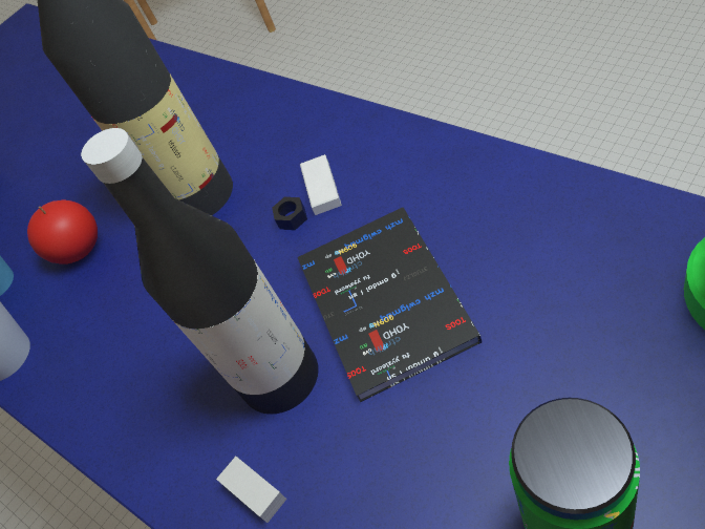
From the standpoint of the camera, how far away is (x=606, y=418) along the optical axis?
0.421m

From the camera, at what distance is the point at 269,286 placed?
572mm

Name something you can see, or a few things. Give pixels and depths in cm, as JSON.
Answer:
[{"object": "block", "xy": [320, 185], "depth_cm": 78.1}, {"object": "bottle", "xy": [207, 282], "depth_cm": 50.0}, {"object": "jar", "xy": [574, 467], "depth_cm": 41.0}]

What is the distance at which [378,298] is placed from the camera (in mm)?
673

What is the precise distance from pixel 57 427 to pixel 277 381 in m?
0.248

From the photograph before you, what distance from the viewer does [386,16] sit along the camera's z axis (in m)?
2.396

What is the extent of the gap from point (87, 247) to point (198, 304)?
36.0 cm

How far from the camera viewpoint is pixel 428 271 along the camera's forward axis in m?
0.676

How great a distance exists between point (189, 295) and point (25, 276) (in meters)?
0.434

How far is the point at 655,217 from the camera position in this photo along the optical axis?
0.658m

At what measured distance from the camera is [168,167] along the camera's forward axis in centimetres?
75.5

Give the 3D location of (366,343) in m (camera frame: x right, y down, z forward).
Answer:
(0.013, 0.072, 0.647)

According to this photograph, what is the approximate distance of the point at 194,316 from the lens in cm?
51.8

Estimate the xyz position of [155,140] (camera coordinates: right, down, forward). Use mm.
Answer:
(-196, -124, 726)

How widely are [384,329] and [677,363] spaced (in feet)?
0.820
